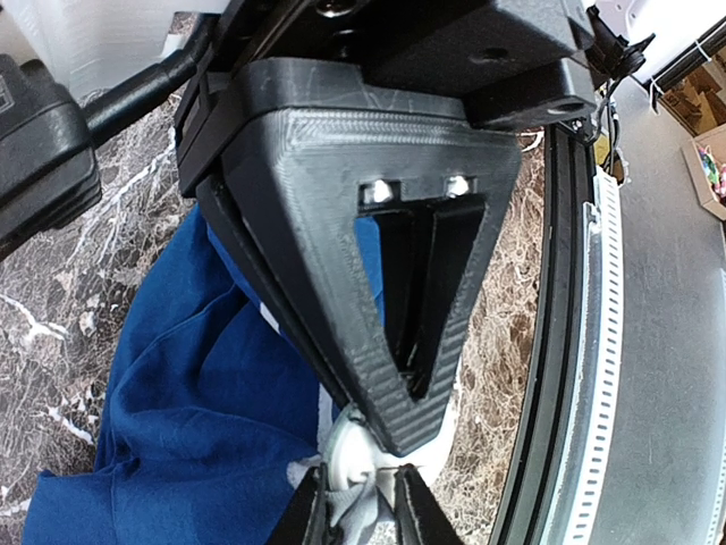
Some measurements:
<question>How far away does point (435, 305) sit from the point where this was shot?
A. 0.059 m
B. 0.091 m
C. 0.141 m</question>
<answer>B</answer>
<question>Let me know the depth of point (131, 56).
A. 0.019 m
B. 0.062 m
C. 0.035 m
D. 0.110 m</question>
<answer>B</answer>
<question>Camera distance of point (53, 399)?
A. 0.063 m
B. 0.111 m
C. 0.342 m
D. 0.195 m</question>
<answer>D</answer>
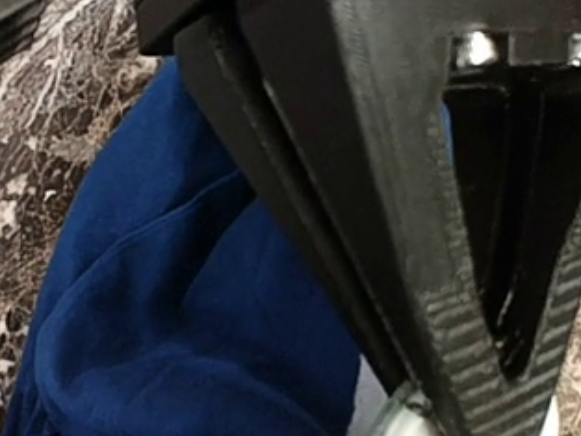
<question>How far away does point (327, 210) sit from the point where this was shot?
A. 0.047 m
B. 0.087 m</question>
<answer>B</answer>
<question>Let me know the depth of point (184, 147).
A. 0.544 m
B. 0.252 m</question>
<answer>B</answer>
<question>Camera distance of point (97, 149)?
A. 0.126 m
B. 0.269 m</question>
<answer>B</answer>
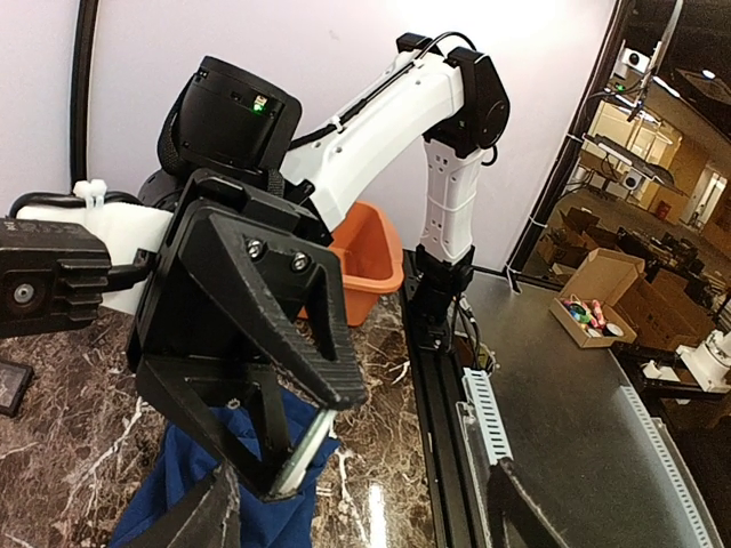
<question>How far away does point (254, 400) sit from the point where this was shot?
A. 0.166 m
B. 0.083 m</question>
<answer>A</answer>
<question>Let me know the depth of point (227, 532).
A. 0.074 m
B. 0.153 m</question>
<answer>A</answer>
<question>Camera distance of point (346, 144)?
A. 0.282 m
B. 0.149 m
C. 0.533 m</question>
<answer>A</answer>
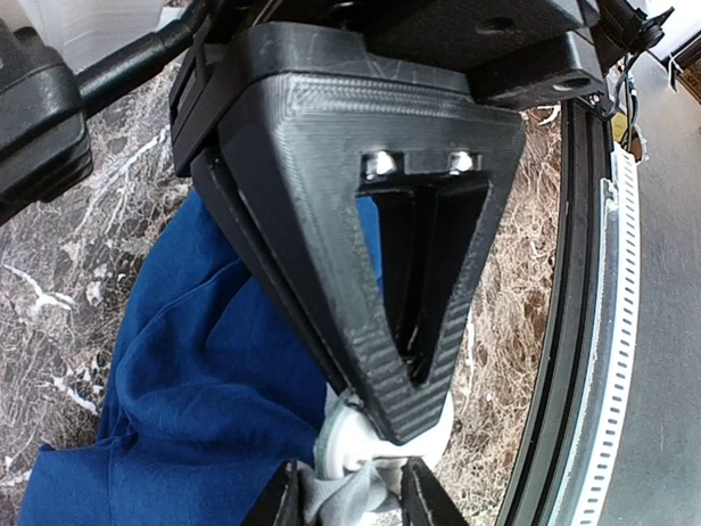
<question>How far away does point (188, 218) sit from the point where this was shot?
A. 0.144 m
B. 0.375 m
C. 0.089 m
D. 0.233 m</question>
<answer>D</answer>
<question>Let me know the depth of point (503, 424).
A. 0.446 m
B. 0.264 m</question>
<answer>B</answer>
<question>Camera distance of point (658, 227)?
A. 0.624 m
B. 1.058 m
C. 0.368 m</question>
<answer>C</answer>
